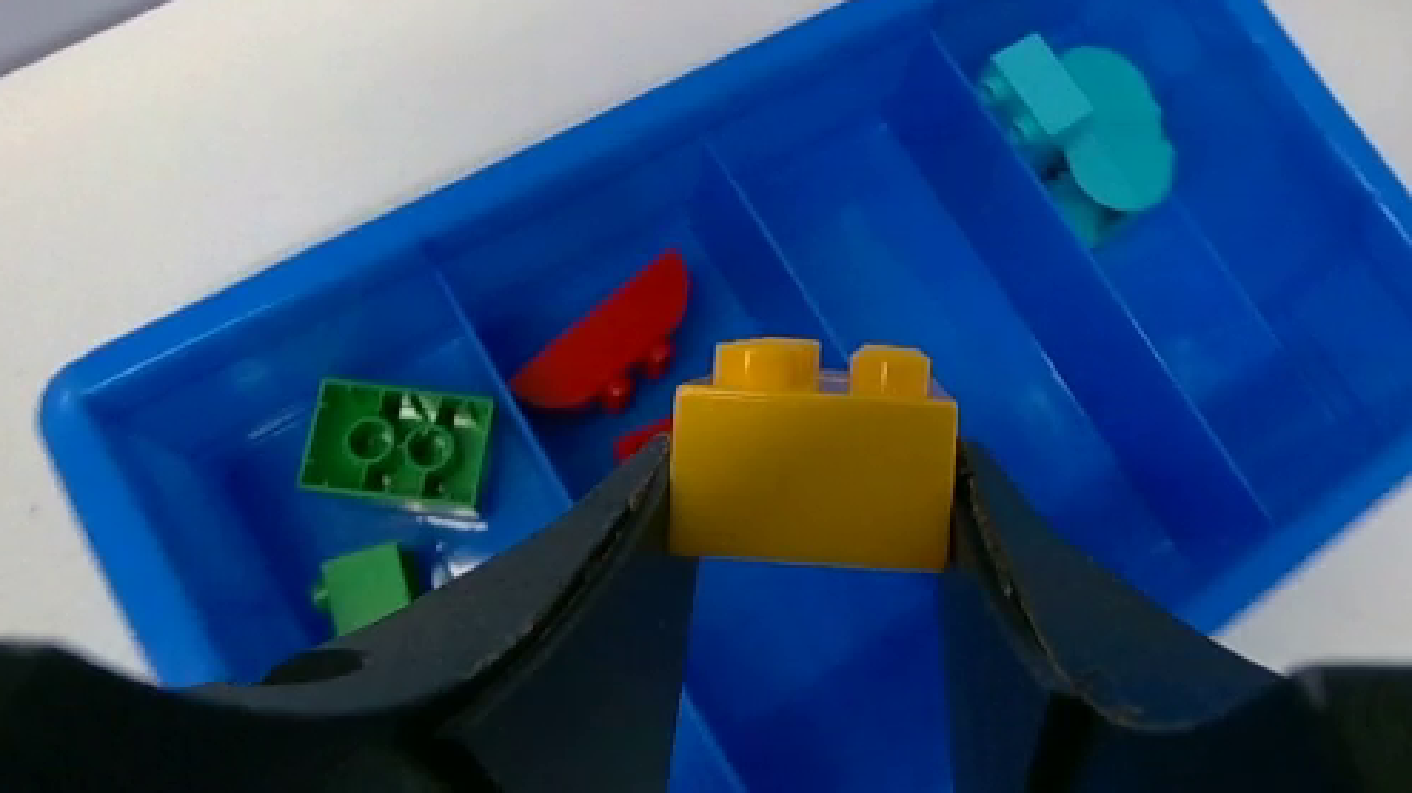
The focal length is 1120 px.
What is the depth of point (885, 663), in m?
0.342
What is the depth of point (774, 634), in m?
0.338
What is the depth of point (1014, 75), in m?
0.341
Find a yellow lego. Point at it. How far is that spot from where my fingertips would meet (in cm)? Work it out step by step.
Where the fingertips would meet: at (815, 456), depth ≈ 14.9 cm
Yellow lego: at (811, 460), depth ≈ 12.2 cm
Ahead = object depth - fingertip depth = 12.2 - 14.9 = -2.7 cm
Right of the fingertips ≈ 0.1 cm
Down from the fingertips ≈ -0.3 cm
Straight-line distance = √(ahead² + right² + down²) = √((-2.7)² + 0.1² + (-0.3)²) = 2.7 cm
